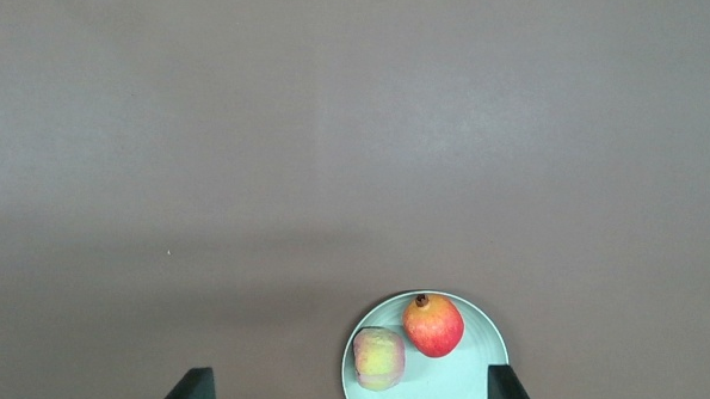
Operator: Estimate how far the pomegranate sits to the left or right of the gripper tips.
[A] left: 0.078 meters
[B] right: 0.078 meters
Robot: [B] right: 0.078 meters
Operator: How much reach is still needed along the approach axis to get level with the pomegranate?
[A] 0.245 meters
[B] 0.379 meters
Robot: [B] 0.379 meters
